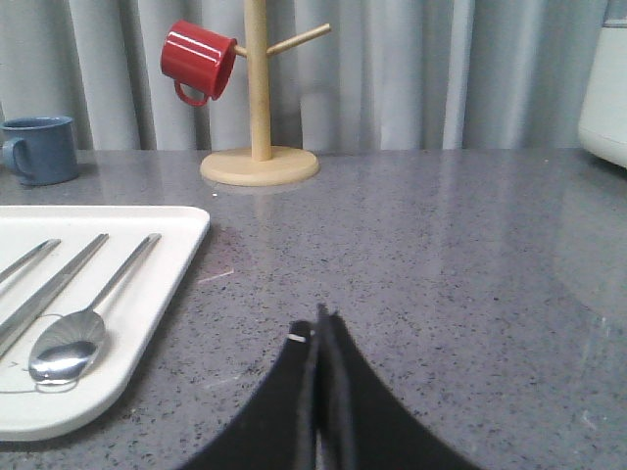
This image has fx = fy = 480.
The camera is separated from the spot at (219, 115) by 26.9 in.
The spot at (237, 292) is at a depth of 13.0 in.
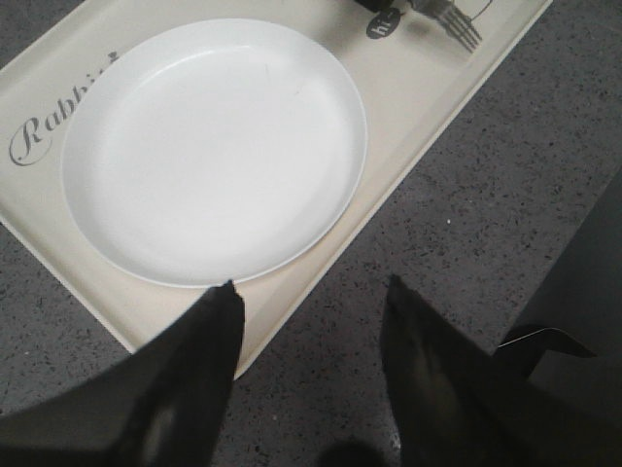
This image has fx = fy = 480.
The camera is separated from the spot at (380, 162) by 11.5 in.
The spot at (452, 179) is at a depth of 11.3 in.
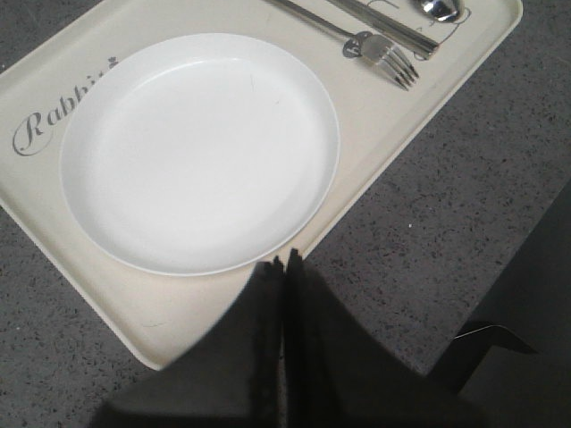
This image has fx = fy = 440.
The camera is separated from the spot at (98, 85) by 12.2 in.
The spot at (417, 87) is at a depth of 12.6 in.
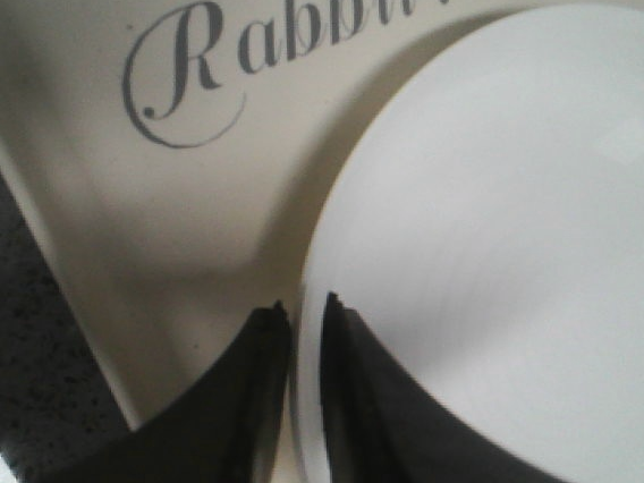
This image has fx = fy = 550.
The camera is separated from the spot at (82, 228) by 4.9 in.
The spot at (85, 425) is at a depth of 5.0 in.
